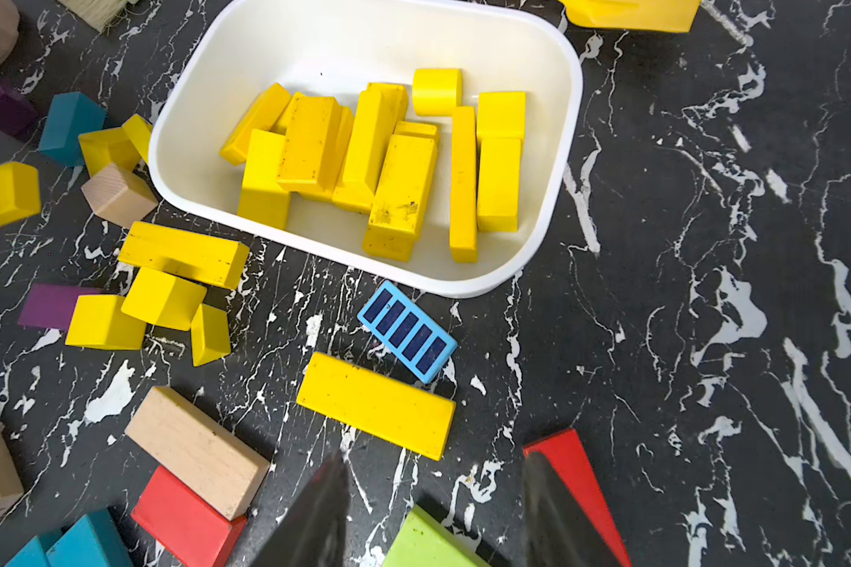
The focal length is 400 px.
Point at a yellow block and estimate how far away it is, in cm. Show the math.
Pixel: (391, 410)
Opposite edges: (304, 377), (448, 432)
Size in pixels = √((448 - 304)² + (432 - 377)²) = 154 px
Real size ≈ 9.0 cm
Depth = focal length × real size / size in pixels = 400 × 9.0 / 154 = 23.4 cm
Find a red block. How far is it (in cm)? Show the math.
Pixel: (174, 513)
Opposite edges: (140, 498), (230, 552)
Size in pixels = √((230 - 140)² + (552 - 498)²) = 105 px
Real size ≈ 6.2 cm
Depth = focal length × real size / size in pixels = 400 × 6.2 / 105 = 23.6 cm
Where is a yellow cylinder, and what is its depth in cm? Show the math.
Pixel: (435, 83)
Opposite edges: (413, 92), (461, 92)
Size in pixels = 461 - 413 = 48 px
Real size ≈ 3.3 cm
Depth = focal length × real size / size in pixels = 400 × 3.3 / 48 = 27.5 cm
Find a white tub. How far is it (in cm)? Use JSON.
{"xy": [316, 37], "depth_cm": 29.8}
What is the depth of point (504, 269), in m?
0.189
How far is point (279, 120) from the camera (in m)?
0.291
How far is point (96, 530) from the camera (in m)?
0.231
